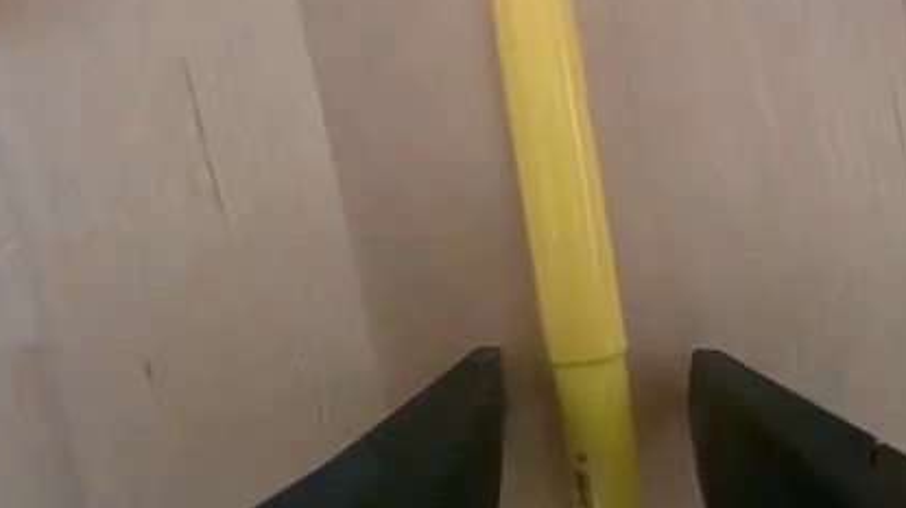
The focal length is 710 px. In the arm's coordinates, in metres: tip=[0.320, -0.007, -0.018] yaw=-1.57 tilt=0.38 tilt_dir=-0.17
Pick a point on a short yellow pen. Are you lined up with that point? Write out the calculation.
Short yellow pen: pixel (553, 188)
Spot straight below the gripper: (602, 391)
Error right in the image ≈ -0.010 m
Error up in the image ≈ 0.029 m
Image right, in the arm's axes = (cos(yaw), sin(yaw)) = (cos(-1.57), sin(-1.57)) = (0.001, -1.000)
Image up, in the arm's axes = (-sin(yaw), cos(yaw)) = (1.000, 0.001)
Move = error right × image right + error up × image up = -0.010 × (0.001, -1.000) + 0.029 × (1.000, 0.001) = (0.029, 0.010) m
Goal = tip + move = (0.320, -0.007) + (0.029, 0.010) = (0.349, 0.003) m
Length of the move = √(0.029² + 0.010²) = 0.031 m
Lined up (within 0.02 m)? 0.031 ≥ 0.02, so no
